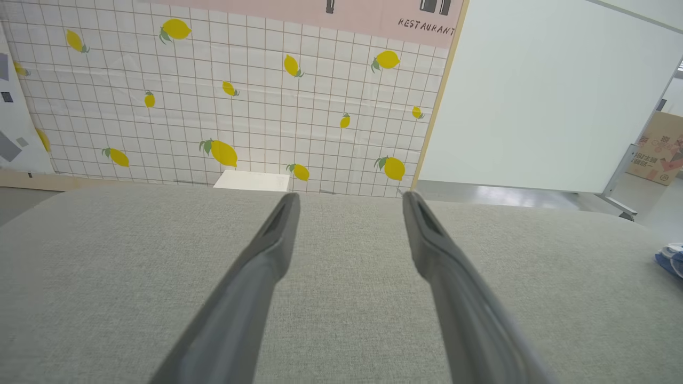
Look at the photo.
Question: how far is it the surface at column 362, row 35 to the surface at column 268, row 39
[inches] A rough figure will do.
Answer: Best guess: 10 in.

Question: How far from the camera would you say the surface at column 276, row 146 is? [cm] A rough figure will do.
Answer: Approximately 86 cm.

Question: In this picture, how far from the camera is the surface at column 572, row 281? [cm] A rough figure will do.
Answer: Depth: 30 cm.

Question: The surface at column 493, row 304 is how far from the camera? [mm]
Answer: About 60 mm from the camera.

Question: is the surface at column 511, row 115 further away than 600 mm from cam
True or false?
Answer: True

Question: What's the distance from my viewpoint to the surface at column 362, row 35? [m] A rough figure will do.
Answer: Looks like 0.73 m.

